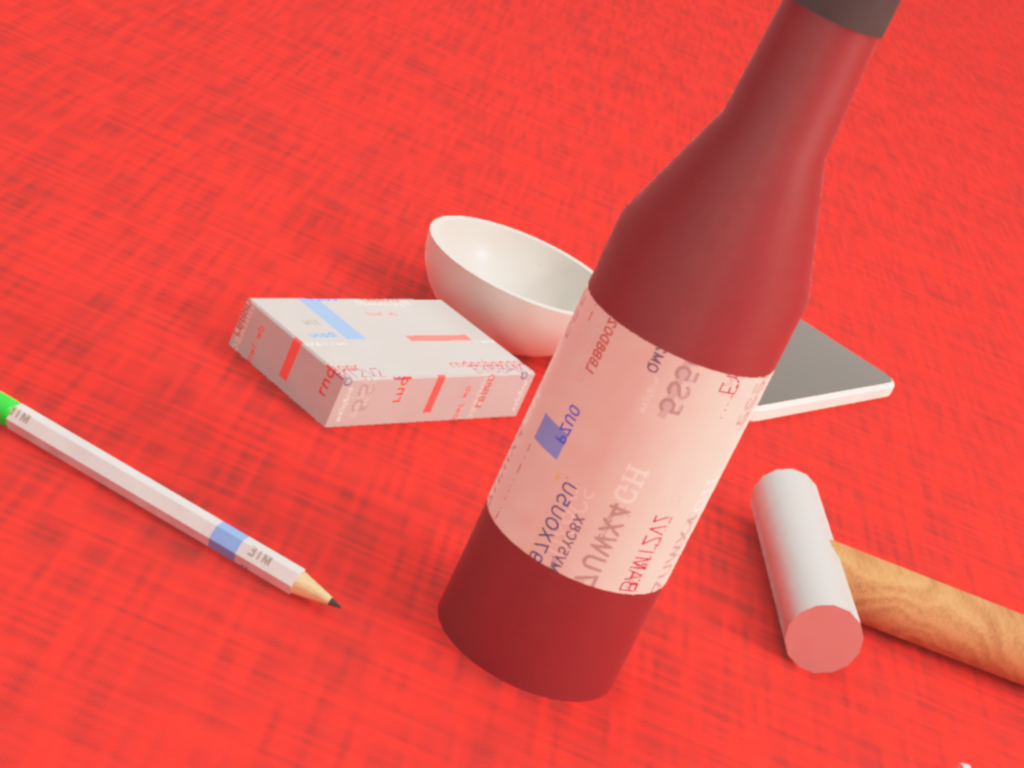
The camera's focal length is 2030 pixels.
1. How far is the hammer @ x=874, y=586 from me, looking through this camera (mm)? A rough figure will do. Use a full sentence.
The camera depth at the hammer @ x=874, y=586 is 735 mm.
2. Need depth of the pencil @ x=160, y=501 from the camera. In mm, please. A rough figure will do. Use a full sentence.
The distance from the camera to the pencil @ x=160, y=501 is 603 mm.
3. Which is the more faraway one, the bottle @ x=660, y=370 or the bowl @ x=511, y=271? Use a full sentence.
Of the two, the bottle @ x=660, y=370 and the bowl @ x=511, y=271, the farther is the bowl.
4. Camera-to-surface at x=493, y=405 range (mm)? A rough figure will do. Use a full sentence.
The estimated depth of the surface at x=493, y=405 from the camera is 777 mm.
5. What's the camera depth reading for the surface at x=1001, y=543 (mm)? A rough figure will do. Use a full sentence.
The z-distance from the camera to the surface at x=1001, y=543 is 893 mm.
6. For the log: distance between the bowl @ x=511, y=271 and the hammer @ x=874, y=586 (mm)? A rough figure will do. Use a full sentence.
In the real scene, the bowl @ x=511, y=271 and the hammer @ x=874, y=586 are separated by 242 mm, point to point.
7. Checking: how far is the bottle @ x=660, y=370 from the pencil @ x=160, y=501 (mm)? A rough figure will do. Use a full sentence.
Between the bottle @ x=660, y=370 and the pencil @ x=160, y=501, the distance is 156 mm.
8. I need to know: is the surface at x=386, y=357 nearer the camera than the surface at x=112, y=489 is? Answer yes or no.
No.
